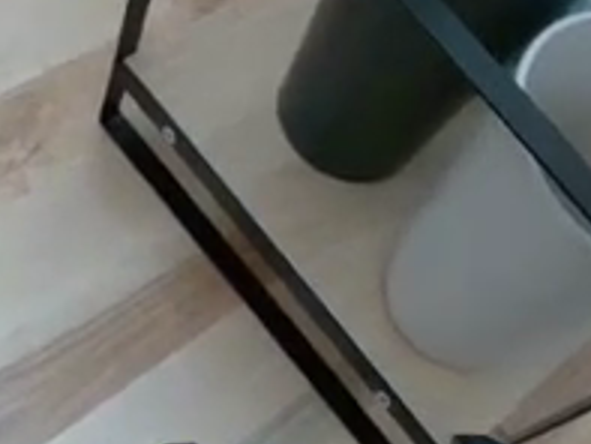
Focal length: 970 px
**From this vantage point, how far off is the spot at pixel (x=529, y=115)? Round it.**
25 cm.

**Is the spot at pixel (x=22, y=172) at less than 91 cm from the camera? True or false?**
True.

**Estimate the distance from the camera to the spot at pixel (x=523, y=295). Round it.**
29 cm.

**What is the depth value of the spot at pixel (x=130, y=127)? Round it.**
41 cm.

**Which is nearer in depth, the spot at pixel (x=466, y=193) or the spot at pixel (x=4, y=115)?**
The spot at pixel (x=466, y=193).

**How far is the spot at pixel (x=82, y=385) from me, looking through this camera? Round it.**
36 cm.

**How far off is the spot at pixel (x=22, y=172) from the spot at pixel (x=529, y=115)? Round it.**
22 cm.

